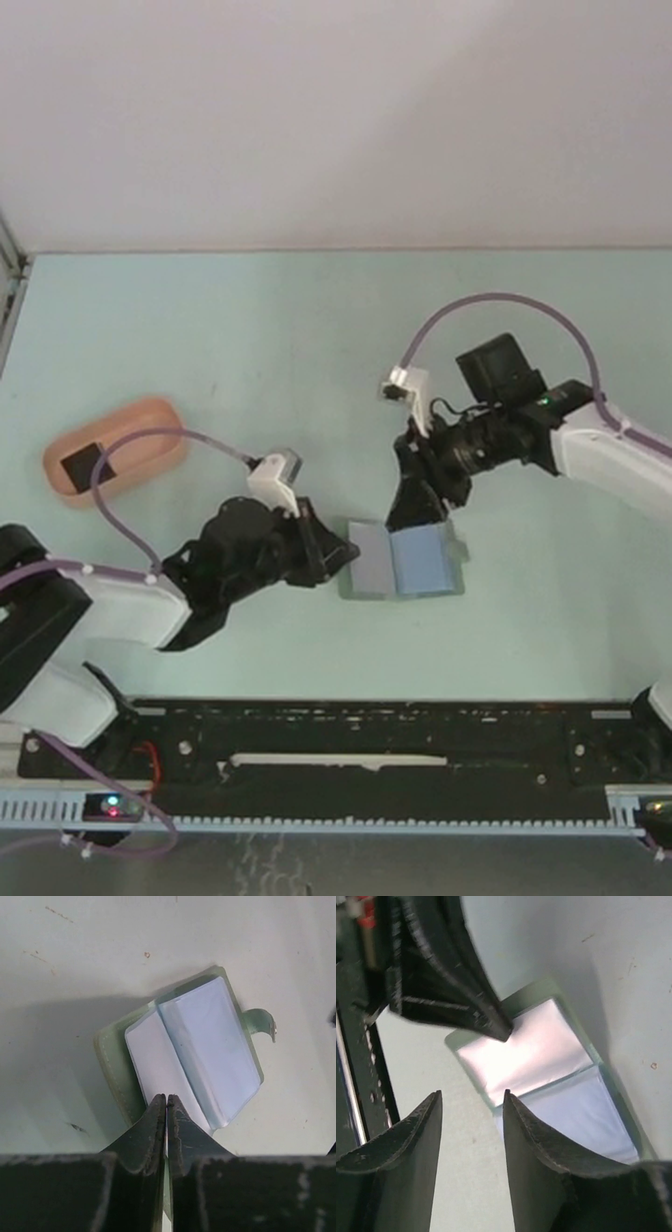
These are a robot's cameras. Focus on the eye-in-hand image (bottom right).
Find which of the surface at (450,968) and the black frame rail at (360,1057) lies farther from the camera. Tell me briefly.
The black frame rail at (360,1057) is farther.
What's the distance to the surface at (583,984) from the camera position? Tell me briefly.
It's roughly 235 millimeters from the lens.
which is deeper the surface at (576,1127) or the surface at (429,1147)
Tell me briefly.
I'd go with the surface at (576,1127).
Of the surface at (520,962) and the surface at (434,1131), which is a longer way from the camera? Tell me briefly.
My answer is the surface at (520,962).
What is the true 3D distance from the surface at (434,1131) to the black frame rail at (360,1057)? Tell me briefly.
That's roughly 295 millimeters.
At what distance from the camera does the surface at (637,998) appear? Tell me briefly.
Somewhere near 219 millimeters.
